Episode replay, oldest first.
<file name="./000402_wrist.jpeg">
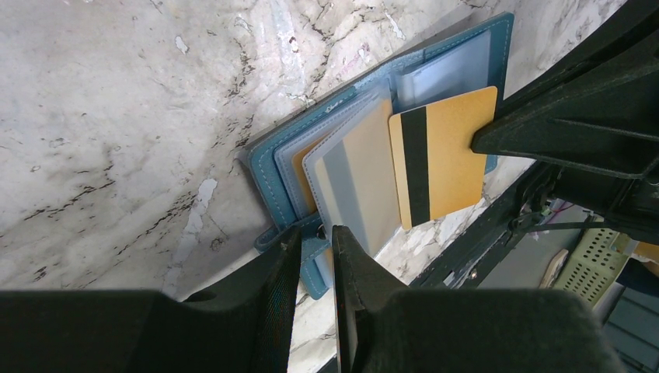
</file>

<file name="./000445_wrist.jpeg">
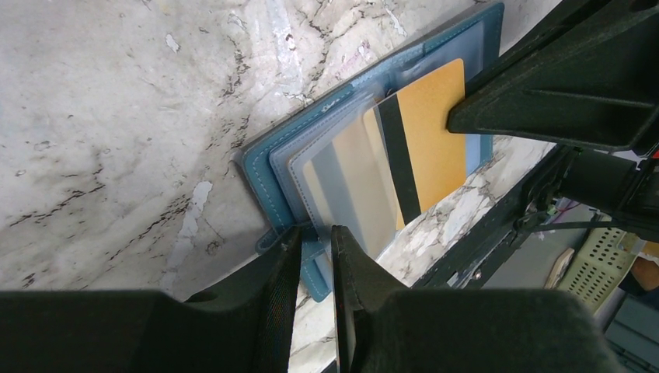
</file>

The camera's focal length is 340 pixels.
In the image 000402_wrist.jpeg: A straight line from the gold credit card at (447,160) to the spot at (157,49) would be 5.7 in long.
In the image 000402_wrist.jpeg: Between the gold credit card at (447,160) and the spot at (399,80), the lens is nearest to the spot at (399,80).
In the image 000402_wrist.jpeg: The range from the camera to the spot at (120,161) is 4.0 in.
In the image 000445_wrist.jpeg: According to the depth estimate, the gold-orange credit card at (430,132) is 6.6 in from the camera.
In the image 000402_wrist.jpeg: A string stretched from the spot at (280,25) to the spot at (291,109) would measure 1.2 in.
